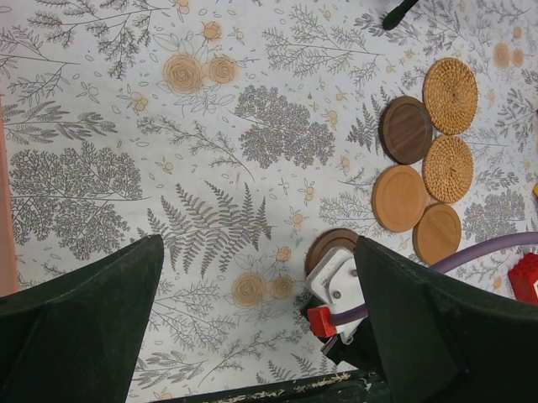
### With 12 o'clock as straight ahead, which is closer to the direction of the wood coaster at <398, 199> for a viewer in front of the camera looking back at it: 9 o'clock or 3 o'clock?
9 o'clock.

### Would the wood coaster at <398, 199> be cut away before the middle if you cropped the photo bit by bit from its left side?
No.

